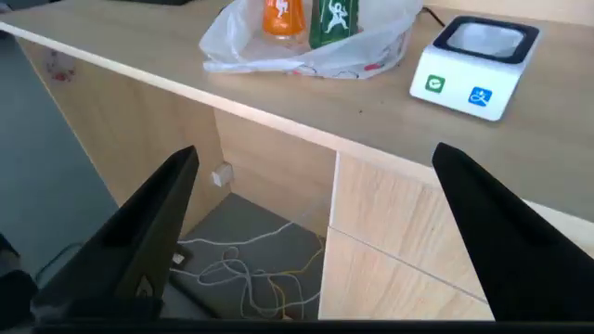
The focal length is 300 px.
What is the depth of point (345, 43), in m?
0.382
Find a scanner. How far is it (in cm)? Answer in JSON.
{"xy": [475, 64], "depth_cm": 30.3}
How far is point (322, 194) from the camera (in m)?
1.178
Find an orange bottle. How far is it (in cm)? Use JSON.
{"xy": [282, 17], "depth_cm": 46.0}
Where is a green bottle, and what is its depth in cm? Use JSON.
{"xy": [331, 21], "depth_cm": 39.4}
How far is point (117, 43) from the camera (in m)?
0.510
